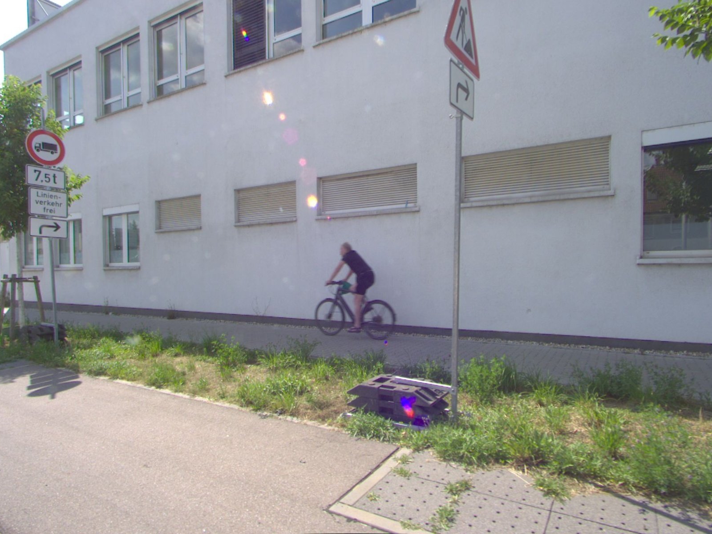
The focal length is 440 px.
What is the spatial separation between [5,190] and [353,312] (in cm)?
705

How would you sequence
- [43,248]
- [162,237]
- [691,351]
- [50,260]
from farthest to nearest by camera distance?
[43,248] → [50,260] → [162,237] → [691,351]

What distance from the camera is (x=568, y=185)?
23.8 ft

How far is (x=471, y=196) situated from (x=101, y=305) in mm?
12468

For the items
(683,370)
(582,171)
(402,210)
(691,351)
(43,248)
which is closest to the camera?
(683,370)

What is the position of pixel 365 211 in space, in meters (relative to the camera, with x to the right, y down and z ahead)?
(0.20, -1.12, 9.24)

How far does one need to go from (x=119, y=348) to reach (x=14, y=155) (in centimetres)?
439

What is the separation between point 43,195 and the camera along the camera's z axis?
7.33 m

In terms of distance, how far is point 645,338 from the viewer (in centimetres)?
657

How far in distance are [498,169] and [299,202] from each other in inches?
172

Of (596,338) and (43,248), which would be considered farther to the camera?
(43,248)

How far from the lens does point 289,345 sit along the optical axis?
7.45 metres

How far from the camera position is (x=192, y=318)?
1181 cm

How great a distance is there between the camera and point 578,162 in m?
7.18

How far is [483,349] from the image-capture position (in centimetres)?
693

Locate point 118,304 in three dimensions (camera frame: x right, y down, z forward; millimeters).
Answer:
(-7520, 1146, 13722)

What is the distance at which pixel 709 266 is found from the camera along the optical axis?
6.18 m

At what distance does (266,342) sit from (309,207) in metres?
3.26

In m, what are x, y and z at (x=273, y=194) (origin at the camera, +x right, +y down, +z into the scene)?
(-2.00, -1.67, 10.54)

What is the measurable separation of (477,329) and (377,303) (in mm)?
1862

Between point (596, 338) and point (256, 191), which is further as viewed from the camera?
point (256, 191)

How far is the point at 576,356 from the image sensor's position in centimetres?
638

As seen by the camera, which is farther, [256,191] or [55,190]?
[256,191]
